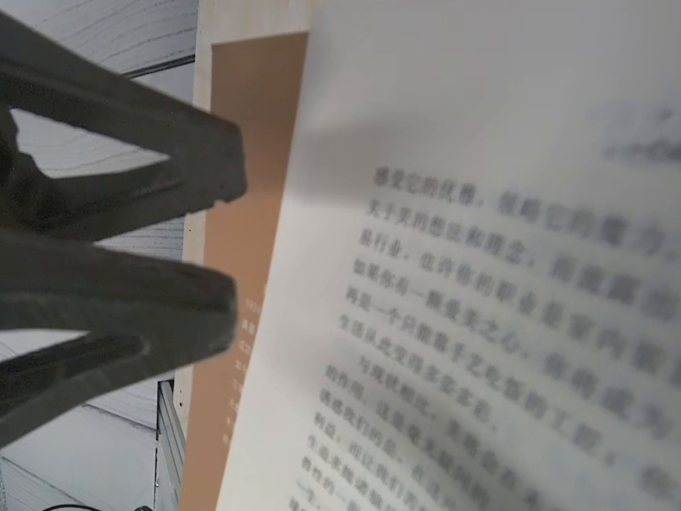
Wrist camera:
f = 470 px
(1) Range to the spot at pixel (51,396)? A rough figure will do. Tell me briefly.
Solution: It's 72 mm away.
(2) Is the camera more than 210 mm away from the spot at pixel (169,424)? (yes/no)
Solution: Yes.
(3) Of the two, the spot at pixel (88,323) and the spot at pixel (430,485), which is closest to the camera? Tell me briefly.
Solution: The closer one is the spot at pixel (88,323).
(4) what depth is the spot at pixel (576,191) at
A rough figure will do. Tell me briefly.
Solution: Approximately 77 mm.
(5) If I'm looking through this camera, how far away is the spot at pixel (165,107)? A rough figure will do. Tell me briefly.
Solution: Estimated at 86 mm.
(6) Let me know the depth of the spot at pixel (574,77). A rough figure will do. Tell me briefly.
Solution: I'd estimate 77 mm.
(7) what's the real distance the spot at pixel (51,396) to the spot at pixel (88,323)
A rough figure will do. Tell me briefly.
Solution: About 25 mm, straight-line.
